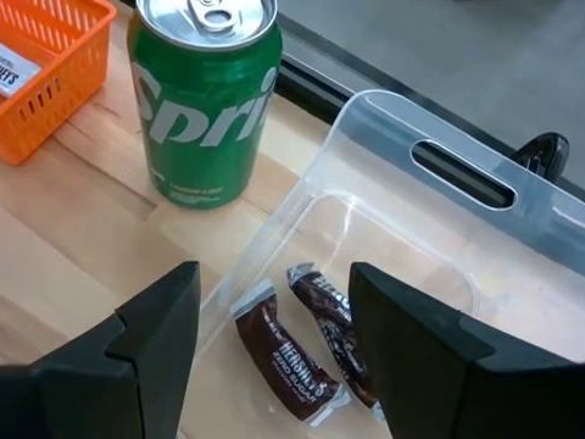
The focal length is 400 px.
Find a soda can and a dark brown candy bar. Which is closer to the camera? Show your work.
Soda can: pixel (204, 43), depth ≈ 14.1 cm
Dark brown candy bar: pixel (310, 392), depth ≈ 18.5 cm
Depths: 14.1 < 18.5
Closer: soda can
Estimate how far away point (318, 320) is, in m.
0.208
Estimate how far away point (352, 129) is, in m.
0.223
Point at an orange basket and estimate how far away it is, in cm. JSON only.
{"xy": [55, 31], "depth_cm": 27.1}
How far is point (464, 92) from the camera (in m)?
1.532
